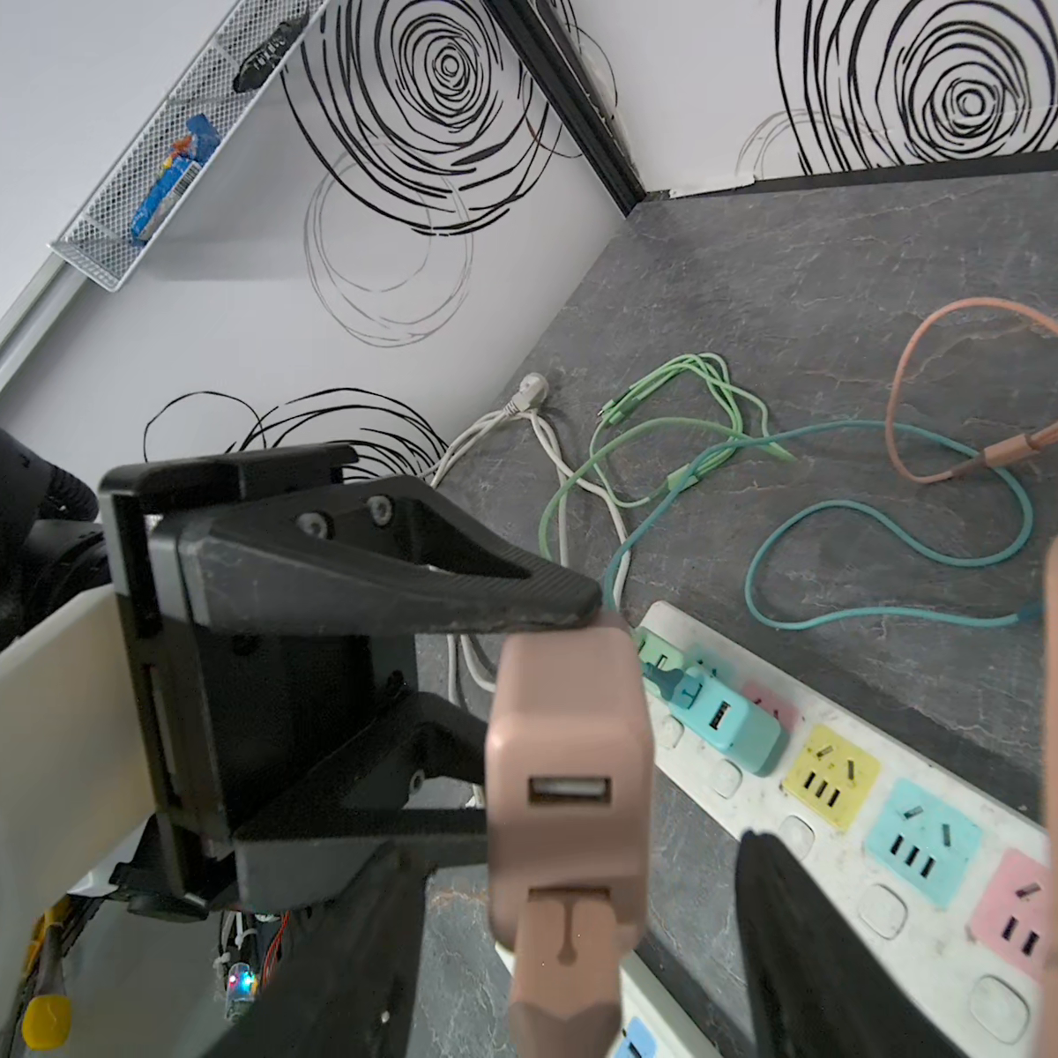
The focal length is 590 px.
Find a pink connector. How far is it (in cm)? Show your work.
Pixel: (562, 972)
Edges: (512, 971), (621, 979)
Apparent size = sqrt((621 - 512)^2 + (979 - 971)^2) = 109 px
Real size: about 1.5 cm
Distance from the camera = focal length * real size / apparent size = 590 * 1.5 / 109 = 8.1 cm
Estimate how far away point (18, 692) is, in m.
0.102
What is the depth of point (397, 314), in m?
0.722
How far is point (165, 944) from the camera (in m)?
0.617
